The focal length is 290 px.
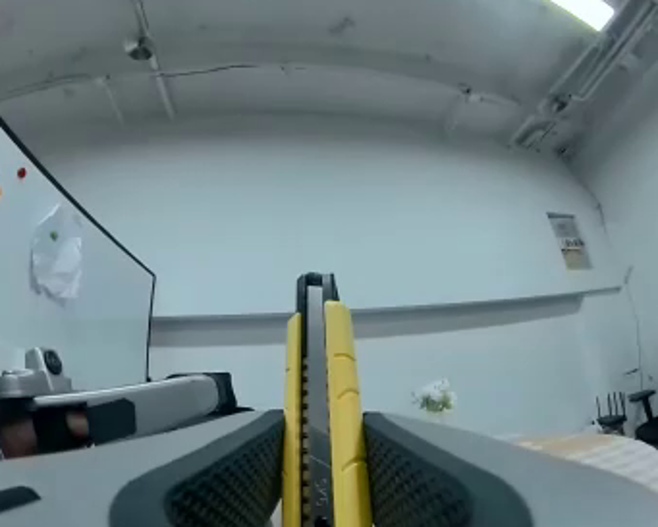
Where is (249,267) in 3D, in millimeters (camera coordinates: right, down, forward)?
(-452, 21, 1628)

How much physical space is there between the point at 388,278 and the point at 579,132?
2.60m

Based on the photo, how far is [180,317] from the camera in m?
1.48

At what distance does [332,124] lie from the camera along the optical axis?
2145 millimetres

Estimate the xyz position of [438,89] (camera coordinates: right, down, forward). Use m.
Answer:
(0.847, -1.351, 1.992)

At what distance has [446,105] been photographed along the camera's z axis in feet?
6.95

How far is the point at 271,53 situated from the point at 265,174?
86.4cm

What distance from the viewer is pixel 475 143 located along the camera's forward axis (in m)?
2.31

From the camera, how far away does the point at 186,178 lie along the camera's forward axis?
70.68 inches

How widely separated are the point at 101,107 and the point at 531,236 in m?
3.51

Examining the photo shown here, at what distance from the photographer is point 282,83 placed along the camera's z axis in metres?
1.91

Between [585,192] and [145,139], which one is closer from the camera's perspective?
[145,139]

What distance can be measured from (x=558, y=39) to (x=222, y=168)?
2.77m

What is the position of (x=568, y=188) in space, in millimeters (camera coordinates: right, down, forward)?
(2330, -751, 2324)

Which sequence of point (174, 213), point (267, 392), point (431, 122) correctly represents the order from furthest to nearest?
point (431, 122)
point (174, 213)
point (267, 392)

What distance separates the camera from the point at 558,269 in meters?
1.94

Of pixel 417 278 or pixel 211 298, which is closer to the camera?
pixel 211 298

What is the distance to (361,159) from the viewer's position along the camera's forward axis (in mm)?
2040

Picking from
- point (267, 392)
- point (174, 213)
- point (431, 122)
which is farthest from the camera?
point (431, 122)

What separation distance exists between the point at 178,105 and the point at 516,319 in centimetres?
299.2

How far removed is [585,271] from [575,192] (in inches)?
35.01

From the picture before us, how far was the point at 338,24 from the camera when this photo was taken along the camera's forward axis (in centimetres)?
165.4

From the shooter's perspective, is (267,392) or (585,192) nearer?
(267,392)
